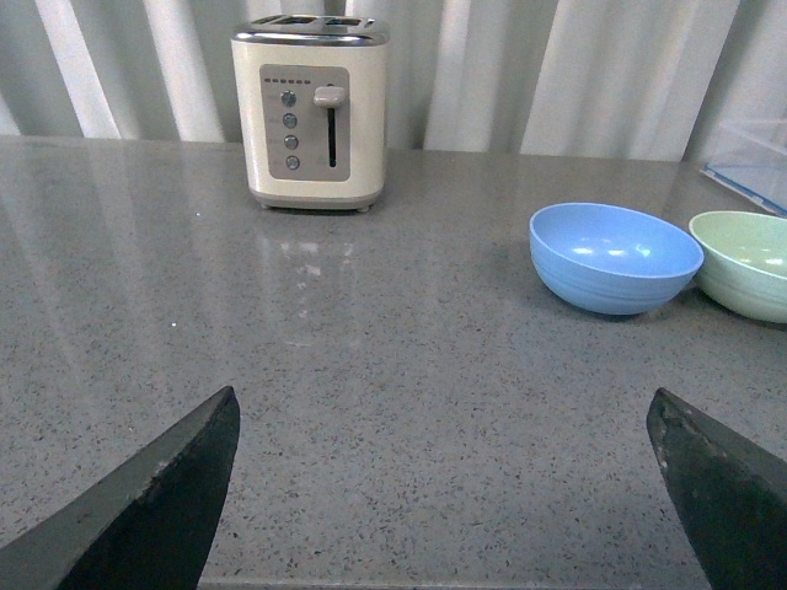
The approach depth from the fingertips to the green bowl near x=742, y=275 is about 25.0 centimetres.
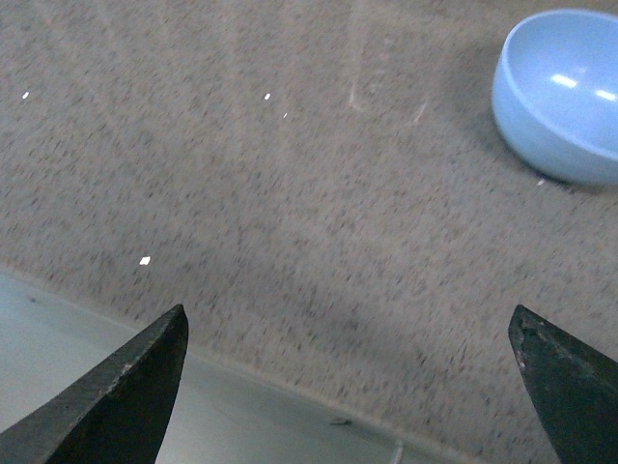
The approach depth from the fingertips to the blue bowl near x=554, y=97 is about 23.9 centimetres.
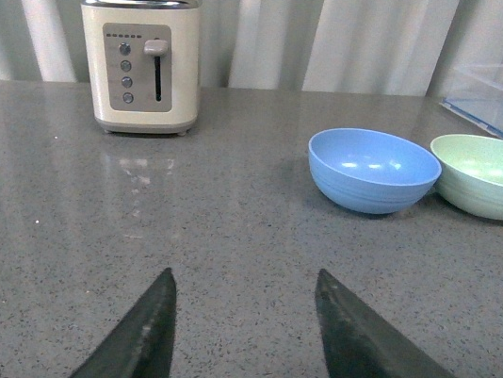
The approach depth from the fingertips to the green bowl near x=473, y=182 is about 24.8 centimetres.
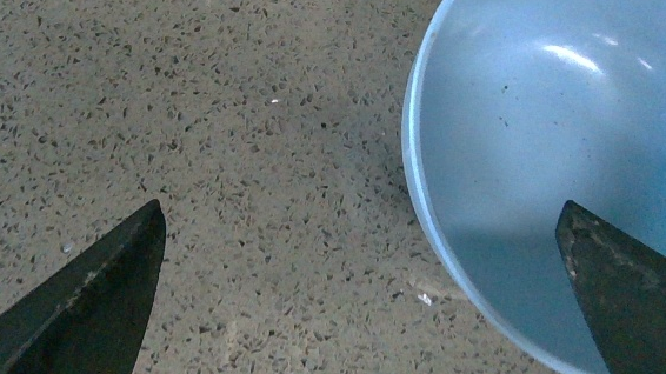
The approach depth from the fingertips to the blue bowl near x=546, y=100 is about 8.6 centimetres.
